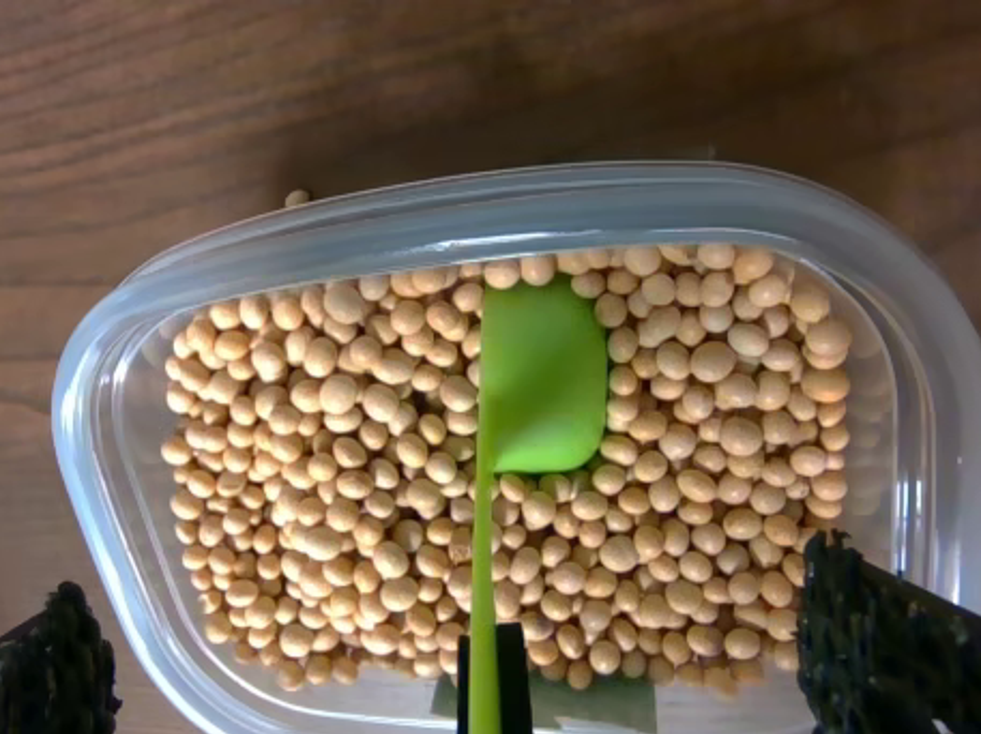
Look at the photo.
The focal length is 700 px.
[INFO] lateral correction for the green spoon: Right 0.9 inches.
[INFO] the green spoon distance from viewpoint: 5.2 inches.
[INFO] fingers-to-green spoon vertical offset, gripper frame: Up 0.3 inches.
